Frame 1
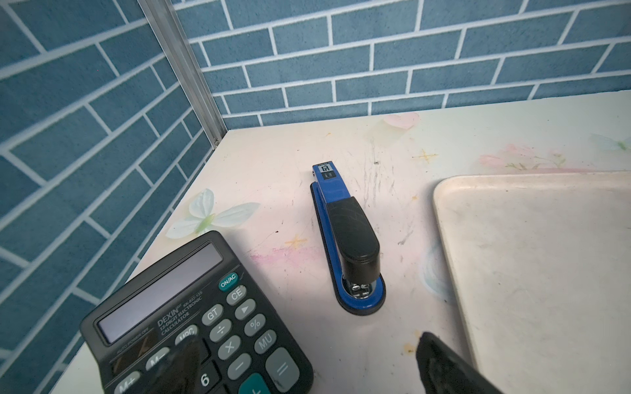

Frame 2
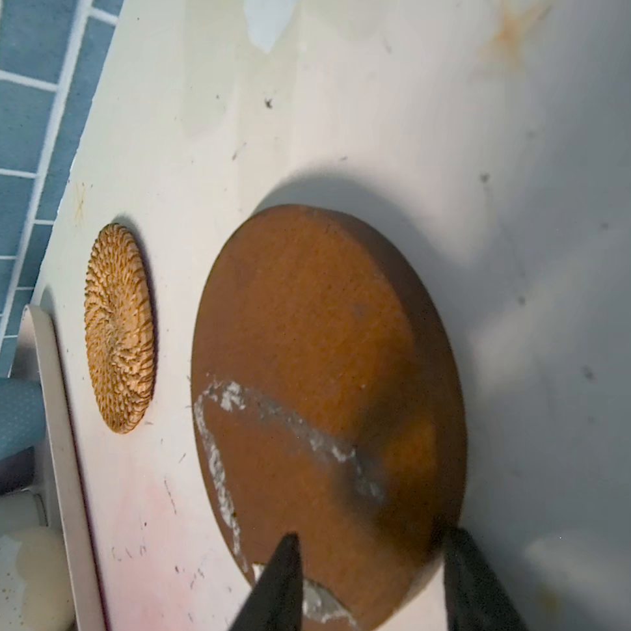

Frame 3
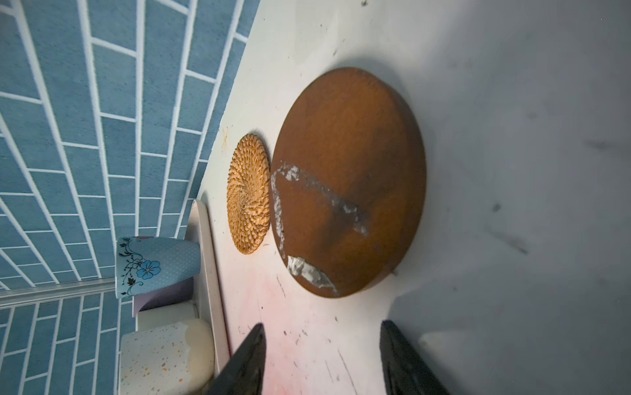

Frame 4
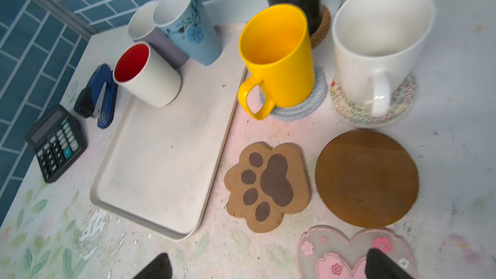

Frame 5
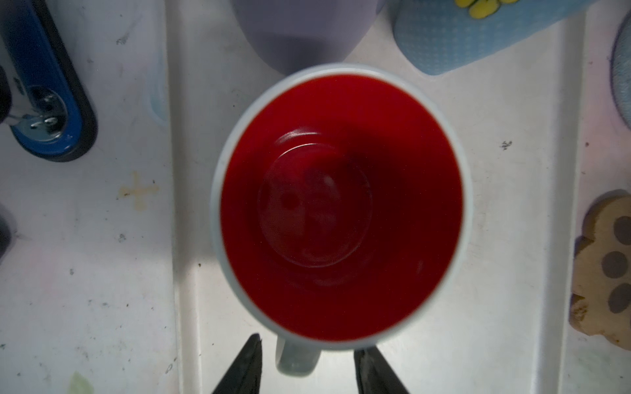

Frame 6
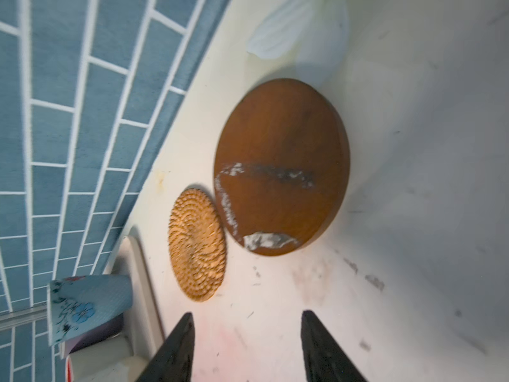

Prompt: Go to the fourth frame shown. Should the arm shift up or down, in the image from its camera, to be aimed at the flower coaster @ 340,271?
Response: Down.

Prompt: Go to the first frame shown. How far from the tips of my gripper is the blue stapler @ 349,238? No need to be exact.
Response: 76 millimeters.

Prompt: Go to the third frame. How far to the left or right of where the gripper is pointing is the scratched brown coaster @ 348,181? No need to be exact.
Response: Right 14 millimeters.

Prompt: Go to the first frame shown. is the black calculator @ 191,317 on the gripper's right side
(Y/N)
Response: N.

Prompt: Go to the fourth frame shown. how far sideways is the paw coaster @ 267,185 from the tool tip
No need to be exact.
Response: Right 5 millimeters.

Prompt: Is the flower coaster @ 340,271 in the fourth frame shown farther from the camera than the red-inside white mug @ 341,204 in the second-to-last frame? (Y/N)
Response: Y.

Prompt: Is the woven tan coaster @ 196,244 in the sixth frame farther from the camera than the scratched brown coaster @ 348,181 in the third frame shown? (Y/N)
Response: Y.

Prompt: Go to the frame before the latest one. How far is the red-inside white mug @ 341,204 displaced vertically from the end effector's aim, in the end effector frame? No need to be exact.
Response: Up 29 millimeters.

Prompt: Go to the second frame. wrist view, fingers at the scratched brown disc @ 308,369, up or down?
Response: Up.

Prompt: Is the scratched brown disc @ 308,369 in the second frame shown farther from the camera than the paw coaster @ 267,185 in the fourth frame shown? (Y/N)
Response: N.

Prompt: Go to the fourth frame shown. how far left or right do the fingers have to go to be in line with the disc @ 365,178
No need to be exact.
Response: Right 118 millimeters.

